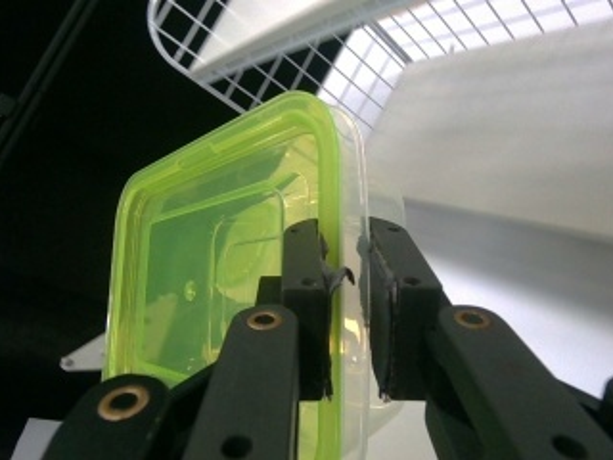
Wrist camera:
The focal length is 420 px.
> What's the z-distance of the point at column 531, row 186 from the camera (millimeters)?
About 269 mm from the camera.
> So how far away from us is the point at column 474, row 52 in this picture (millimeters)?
The point at column 474, row 52 sits about 369 mm away.
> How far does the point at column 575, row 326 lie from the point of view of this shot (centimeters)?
22.9 cm or so.
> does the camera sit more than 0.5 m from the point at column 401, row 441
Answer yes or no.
No
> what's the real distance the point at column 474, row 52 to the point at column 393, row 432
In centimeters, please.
Estimated: 32.2 cm.
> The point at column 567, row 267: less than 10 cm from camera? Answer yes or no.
No
